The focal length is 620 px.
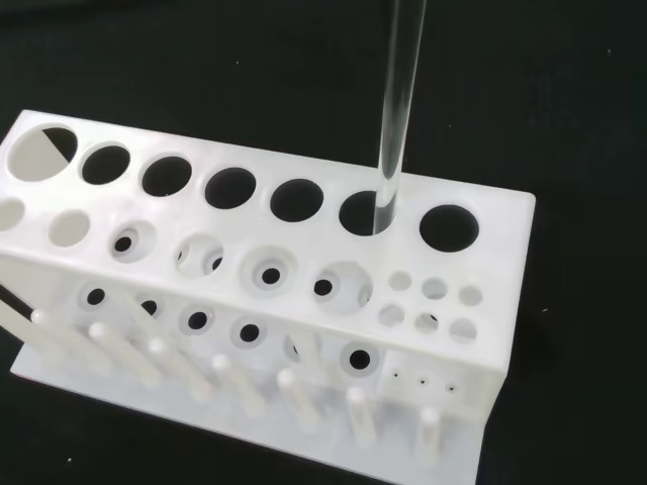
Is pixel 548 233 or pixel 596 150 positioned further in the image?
pixel 596 150

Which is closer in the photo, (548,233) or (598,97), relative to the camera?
(548,233)

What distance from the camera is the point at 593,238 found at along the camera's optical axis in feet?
1.040

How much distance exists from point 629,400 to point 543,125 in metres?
0.158

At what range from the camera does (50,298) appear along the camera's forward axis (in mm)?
319

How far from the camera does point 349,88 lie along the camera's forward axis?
1.259 feet

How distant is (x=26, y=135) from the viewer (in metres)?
0.278

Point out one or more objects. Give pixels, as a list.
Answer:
- glass rod [396,115]

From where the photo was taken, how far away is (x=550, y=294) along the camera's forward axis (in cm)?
30.5

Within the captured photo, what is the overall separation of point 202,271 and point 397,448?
11.6cm

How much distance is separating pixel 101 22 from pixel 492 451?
37.5cm

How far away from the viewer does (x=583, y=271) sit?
1.015ft

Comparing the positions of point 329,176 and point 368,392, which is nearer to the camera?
point 329,176

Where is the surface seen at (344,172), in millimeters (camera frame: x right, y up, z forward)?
(7, 28, 245)

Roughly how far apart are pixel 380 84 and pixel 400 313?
0.686ft

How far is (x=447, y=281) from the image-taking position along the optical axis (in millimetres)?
217

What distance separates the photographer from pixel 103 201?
252 mm

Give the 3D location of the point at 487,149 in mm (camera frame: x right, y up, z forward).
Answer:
(91, 54, 351)
